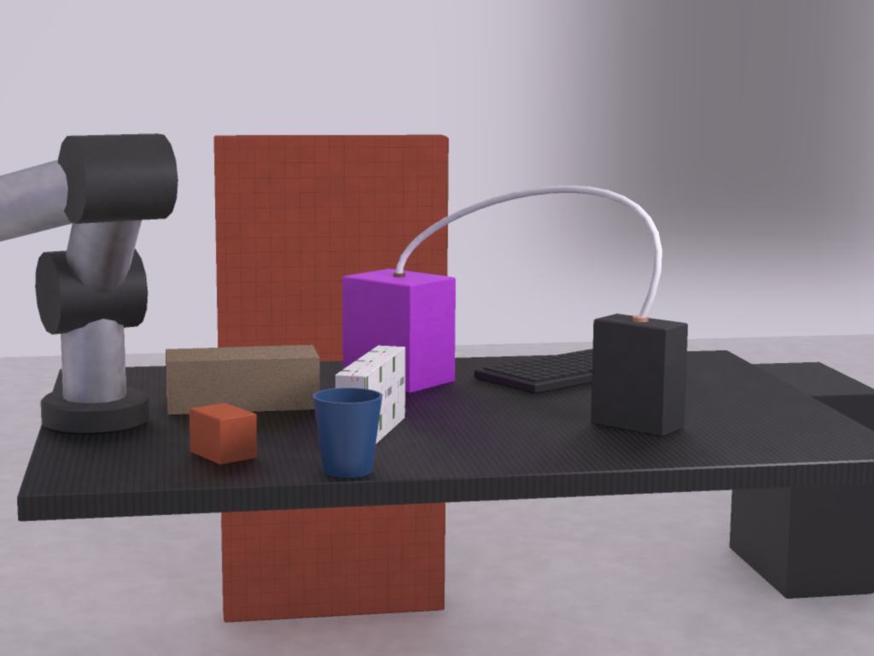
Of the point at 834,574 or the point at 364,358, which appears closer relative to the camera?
the point at 364,358

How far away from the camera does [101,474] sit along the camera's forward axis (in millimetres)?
1727

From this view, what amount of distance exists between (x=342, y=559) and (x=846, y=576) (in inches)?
47.33

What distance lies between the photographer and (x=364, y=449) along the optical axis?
5.641 feet

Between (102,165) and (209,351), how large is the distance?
0.384 m

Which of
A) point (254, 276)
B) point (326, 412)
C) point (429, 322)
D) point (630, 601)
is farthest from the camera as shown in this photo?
point (630, 601)

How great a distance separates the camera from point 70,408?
1.895 m

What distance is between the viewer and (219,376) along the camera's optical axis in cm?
200.8

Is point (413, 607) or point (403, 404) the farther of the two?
point (413, 607)

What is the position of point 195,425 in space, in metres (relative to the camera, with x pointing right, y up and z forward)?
(-0.287, -0.116, 1.804)

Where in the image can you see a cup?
(347, 430)

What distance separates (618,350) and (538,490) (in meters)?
0.270

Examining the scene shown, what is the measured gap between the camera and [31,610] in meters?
3.489

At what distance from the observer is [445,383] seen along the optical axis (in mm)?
2198

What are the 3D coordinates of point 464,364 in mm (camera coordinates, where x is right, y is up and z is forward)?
(43, -56, 2339)

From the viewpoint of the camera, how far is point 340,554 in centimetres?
343.8

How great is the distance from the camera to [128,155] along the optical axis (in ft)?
5.820

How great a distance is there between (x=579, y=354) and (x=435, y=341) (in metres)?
0.276
